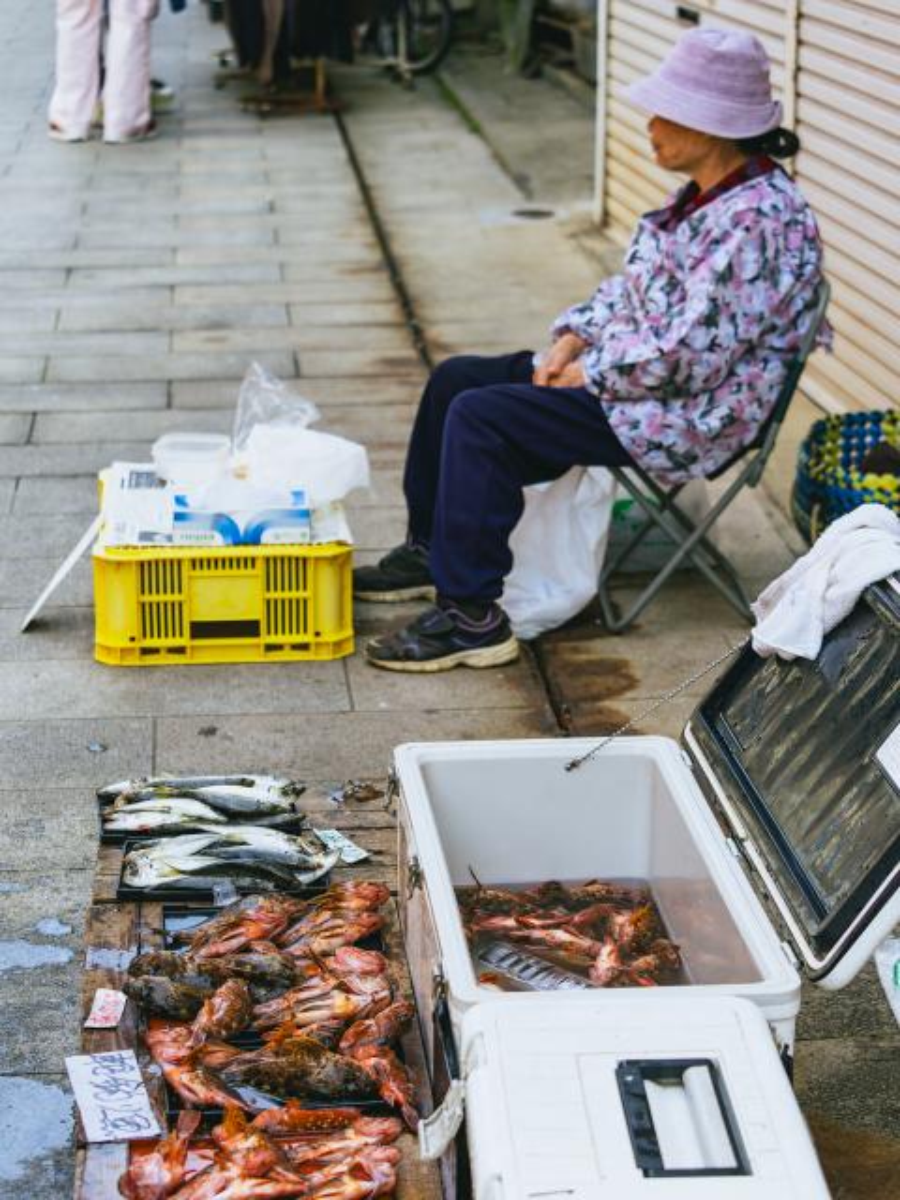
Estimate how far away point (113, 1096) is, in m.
2.95
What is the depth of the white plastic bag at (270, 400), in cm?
568.4
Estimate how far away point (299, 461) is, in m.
5.21
